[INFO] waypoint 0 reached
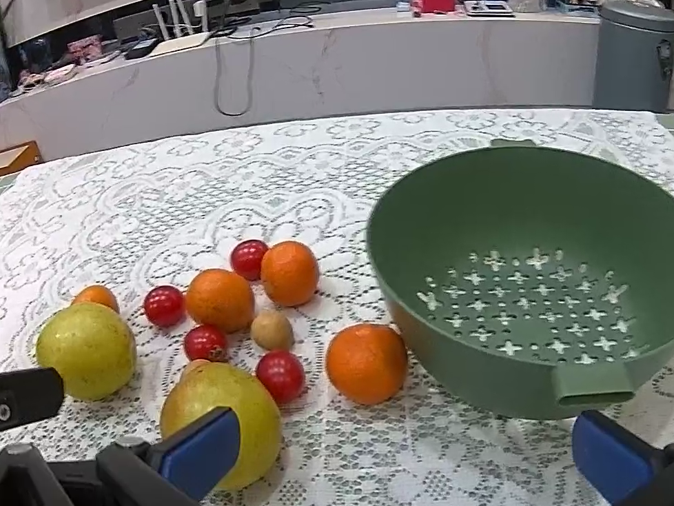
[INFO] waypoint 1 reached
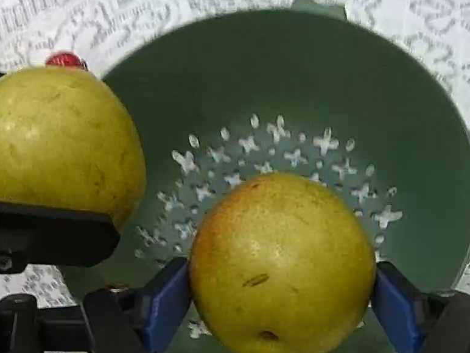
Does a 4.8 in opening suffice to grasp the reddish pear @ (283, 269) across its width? yep
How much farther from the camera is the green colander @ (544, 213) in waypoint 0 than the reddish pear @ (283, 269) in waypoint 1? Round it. 10 in
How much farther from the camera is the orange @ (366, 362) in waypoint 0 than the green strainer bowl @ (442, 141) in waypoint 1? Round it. 2 in
